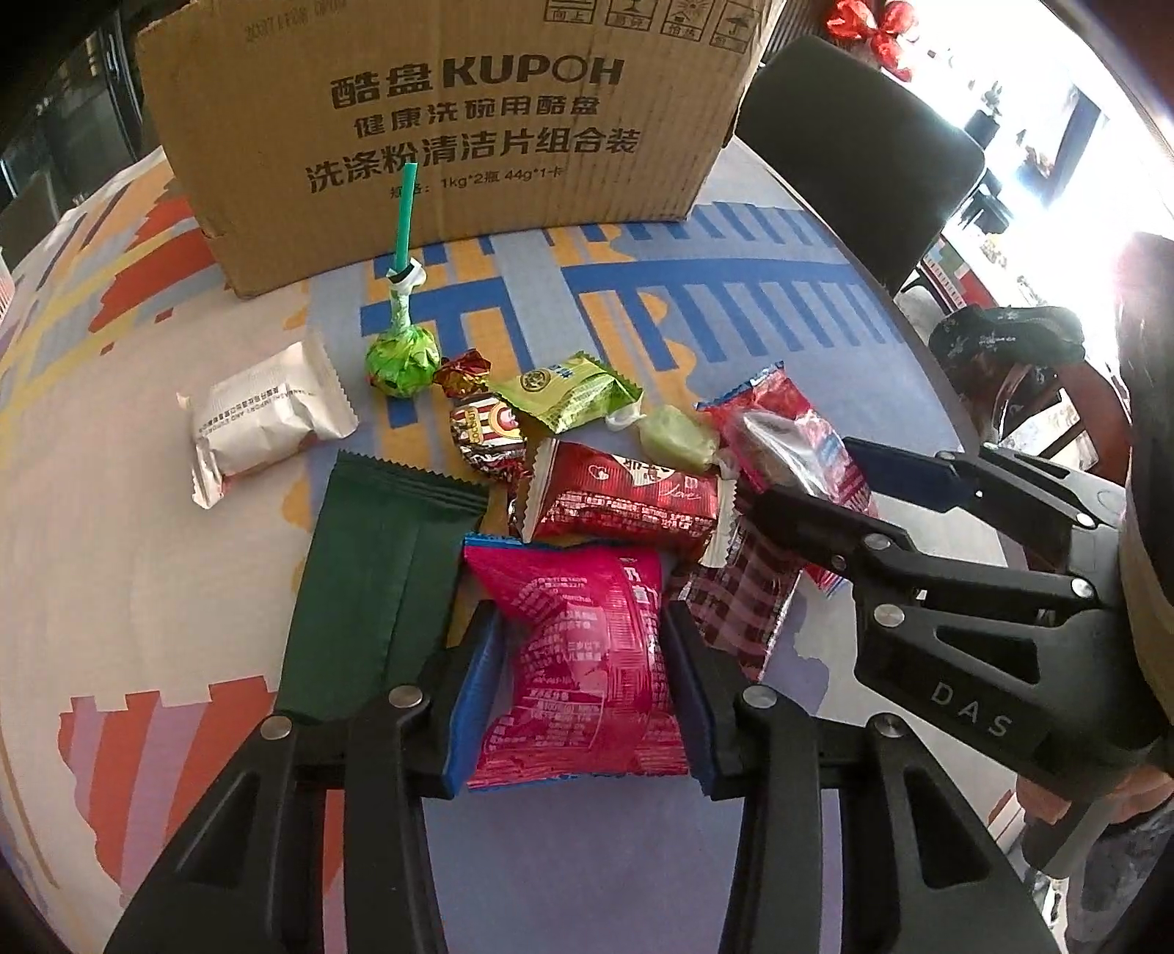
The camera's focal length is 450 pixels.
### Want the lollipop farther from the image centre? Push it from which side, left or right?
Right.

### Which way should the gripper drift, right or left, to steer clear of the lollipop?
Right.

### From the camera's view, which side of the magenta packet seen at (580, 661) should you push, right or left, to slide it away from the dark green packet seen at (375, 573)?
Left.

### After turning the printed photo 180 degrees, which side of the white packet seen at (257, 412) is the red packet seen at (624, 500) on, right or left?
Left.

### Would it be a mistake to describe the dark green packet seen at (375, 573) as being to the right of the red packet seen at (624, 500) in this photo?
Yes.

